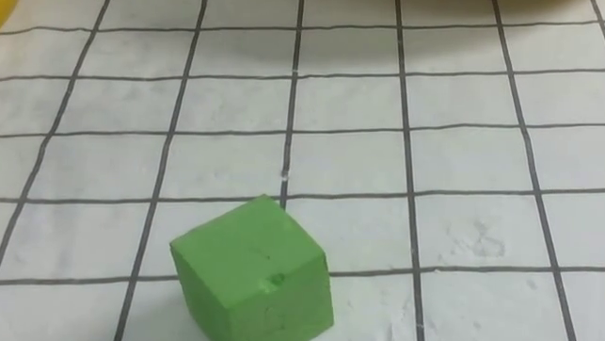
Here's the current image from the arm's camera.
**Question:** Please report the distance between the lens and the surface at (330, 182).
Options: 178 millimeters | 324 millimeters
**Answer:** 324 millimeters

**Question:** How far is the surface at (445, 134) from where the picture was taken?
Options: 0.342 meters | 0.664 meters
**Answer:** 0.342 meters

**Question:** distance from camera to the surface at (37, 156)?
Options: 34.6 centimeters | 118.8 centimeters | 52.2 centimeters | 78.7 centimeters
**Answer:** 34.6 centimeters

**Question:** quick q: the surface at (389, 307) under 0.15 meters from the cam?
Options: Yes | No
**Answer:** No

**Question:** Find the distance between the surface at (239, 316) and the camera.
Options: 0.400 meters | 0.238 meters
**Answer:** 0.238 meters

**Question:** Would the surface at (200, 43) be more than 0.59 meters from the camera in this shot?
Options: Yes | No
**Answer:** No

